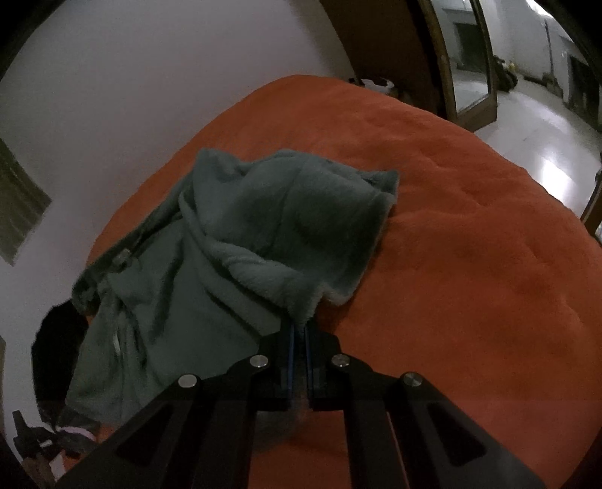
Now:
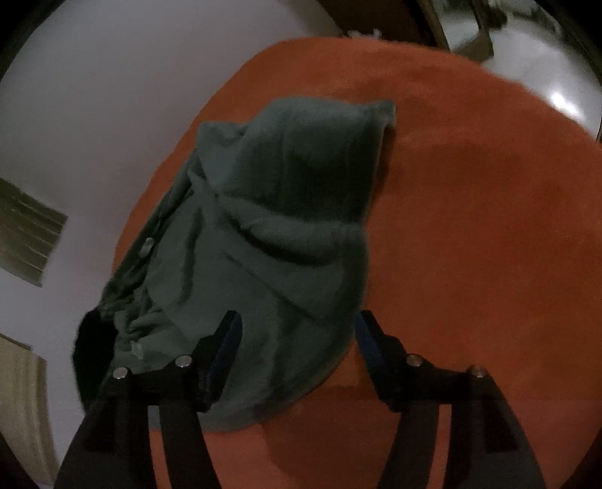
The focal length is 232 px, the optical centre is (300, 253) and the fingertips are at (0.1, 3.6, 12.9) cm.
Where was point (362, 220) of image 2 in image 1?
[351, 292]
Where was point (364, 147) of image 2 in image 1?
[367, 225]
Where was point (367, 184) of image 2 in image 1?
[363, 259]
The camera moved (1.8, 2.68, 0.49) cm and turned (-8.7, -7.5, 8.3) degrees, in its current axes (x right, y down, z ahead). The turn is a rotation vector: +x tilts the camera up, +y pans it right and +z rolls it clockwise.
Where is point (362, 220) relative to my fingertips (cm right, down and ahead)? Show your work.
In image 1: (351, 292)
Lens distortion: too large to triangulate
Depth by eye ≈ 16.9 cm
Right of the camera ≈ 4.7 cm
Down from the camera ≈ -2.5 cm
From the fingertips = (right, down, depth) − fingertips = (4.7, -2.5, 16.9) − (0.1, 3.6, 12.9) = (4.6, -6.1, 4.0) cm
Between the fingers? no
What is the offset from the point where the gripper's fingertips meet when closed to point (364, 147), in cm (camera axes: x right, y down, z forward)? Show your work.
In image 1: (367, 225)
Lens distortion: too large to triangulate
Depth by eye ≈ 15.7 cm
Right of the camera ≈ 4.9 cm
Down from the camera ≈ -8.0 cm
From the fingertips = (right, down, depth) − fingertips = (4.9, -8.0, 15.7) − (0.1, 3.6, 12.9) = (4.8, -11.6, 2.8) cm
Between the fingers? no
